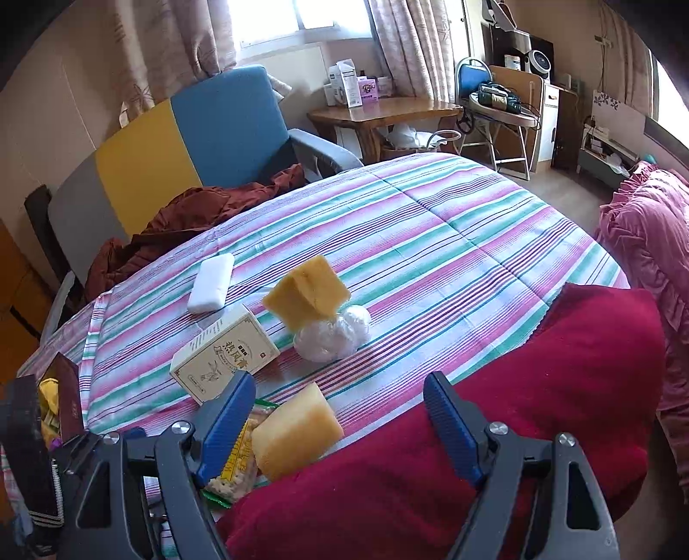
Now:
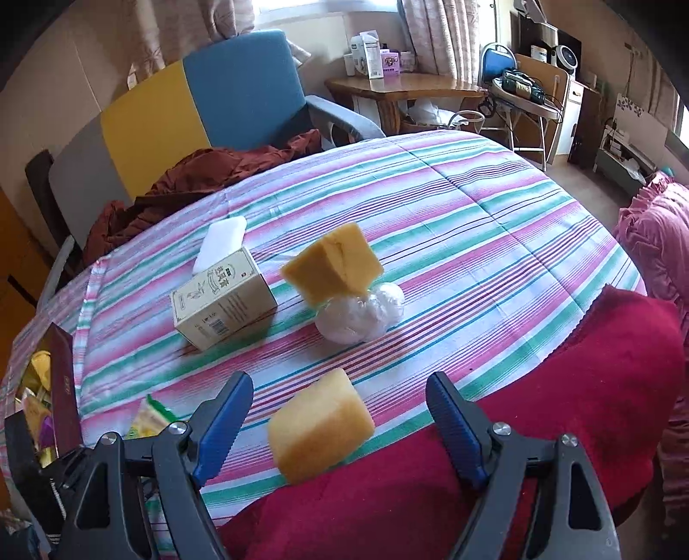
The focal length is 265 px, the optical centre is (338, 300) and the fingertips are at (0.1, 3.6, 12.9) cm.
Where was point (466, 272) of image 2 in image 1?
[433, 289]
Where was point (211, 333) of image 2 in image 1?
[205, 361]
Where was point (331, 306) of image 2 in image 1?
[305, 330]
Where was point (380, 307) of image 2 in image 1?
[347, 327]
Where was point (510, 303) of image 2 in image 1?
[478, 313]
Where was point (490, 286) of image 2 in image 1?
[458, 299]
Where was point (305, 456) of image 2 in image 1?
[282, 458]
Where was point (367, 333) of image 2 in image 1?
[337, 351]
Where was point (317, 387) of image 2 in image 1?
[291, 399]
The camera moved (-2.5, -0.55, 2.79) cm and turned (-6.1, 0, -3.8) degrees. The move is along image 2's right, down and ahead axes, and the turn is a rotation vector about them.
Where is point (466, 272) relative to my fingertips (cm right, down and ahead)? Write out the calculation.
In image 1: (433, 289)
Lens distortion: too large to triangulate
Estimated depth ≈ 25.5 cm
Right of the camera ≈ 13.4 cm
Down from the camera ≈ -3.0 cm
From the fingertips = (right, down, depth) - fingertips = (13.4, -3.0, 25.5) - (0.1, 3.6, 12.9) = (13.3, -6.6, 12.6) cm
Between the fingers? no
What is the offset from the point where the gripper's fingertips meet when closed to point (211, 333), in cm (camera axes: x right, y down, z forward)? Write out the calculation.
In image 1: (205, 361)
Lens distortion: too large to triangulate
Estimated depth ≈ 23.9 cm
Right of the camera ≈ -12.6 cm
Down from the camera ≈ 3.3 cm
From the fingertips = (right, down, depth) - fingertips = (-12.6, 3.3, 23.9) - (0.1, 3.6, 12.9) = (-12.7, -0.3, 11.0) cm
Between the fingers? no
